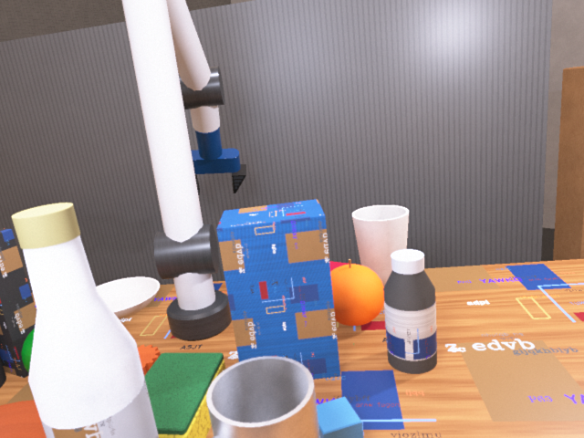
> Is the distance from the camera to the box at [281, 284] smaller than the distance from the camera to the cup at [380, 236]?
Yep
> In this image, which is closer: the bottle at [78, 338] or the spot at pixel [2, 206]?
The bottle at [78, 338]
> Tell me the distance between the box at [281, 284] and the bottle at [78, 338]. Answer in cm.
Approx. 20.3 centimetres
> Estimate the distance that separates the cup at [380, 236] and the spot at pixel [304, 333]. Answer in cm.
Approx. 18.3 centimetres
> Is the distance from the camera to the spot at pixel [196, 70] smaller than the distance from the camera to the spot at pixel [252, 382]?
Nope
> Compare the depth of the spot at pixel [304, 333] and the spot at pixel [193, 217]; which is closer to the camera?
The spot at pixel [304, 333]
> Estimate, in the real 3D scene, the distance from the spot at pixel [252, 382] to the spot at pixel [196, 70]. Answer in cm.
Approx. 48.4 centimetres
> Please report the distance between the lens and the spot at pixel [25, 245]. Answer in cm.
Approx. 22.3 centimetres
